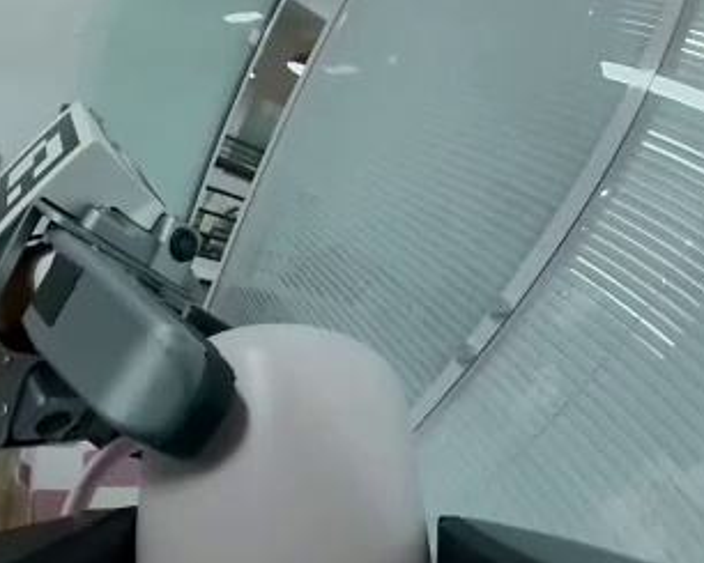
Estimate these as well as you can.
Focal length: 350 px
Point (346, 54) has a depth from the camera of 112cm.
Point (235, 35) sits 184cm from the camera.
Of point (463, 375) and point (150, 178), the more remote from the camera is point (150, 178).
